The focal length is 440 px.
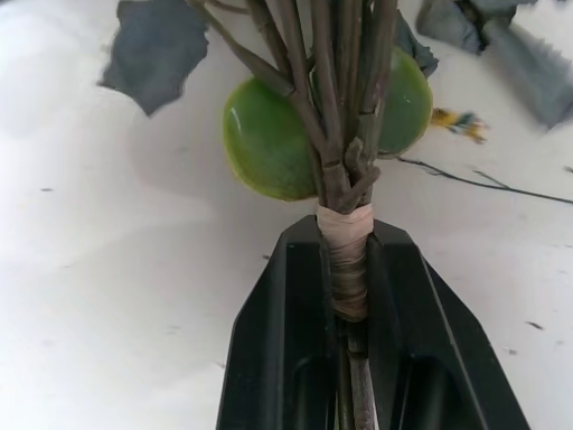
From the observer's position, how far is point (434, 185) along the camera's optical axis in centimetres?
11.1

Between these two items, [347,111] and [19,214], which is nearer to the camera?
[347,111]

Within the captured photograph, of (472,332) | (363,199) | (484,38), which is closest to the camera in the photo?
(472,332)

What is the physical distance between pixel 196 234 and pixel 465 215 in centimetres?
6.8

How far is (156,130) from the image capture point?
10.7cm

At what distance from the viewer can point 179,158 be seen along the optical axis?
0.11 meters

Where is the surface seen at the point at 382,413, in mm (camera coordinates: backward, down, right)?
(-73, 33, 16)

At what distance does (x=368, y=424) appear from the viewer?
0.09m

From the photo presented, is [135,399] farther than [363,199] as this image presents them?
Yes

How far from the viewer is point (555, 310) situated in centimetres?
11.3

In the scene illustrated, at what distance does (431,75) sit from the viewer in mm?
111

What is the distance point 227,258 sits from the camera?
0.11 meters

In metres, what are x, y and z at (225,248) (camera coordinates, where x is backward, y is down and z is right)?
(-0.109, 0.008, -0.015)

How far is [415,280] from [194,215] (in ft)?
0.19

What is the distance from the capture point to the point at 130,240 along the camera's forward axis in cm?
11.1

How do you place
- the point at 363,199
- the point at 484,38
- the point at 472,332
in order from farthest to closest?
the point at 484,38
the point at 363,199
the point at 472,332

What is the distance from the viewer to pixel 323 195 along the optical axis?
0.09 m

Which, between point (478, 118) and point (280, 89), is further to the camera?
point (478, 118)

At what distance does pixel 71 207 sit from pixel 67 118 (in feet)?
0.07

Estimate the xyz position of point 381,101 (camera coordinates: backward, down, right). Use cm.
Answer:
(-8.1, -2.1, 1.7)

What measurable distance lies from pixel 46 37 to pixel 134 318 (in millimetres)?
73

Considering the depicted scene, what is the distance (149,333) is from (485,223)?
89 mm

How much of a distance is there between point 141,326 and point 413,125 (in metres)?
0.08
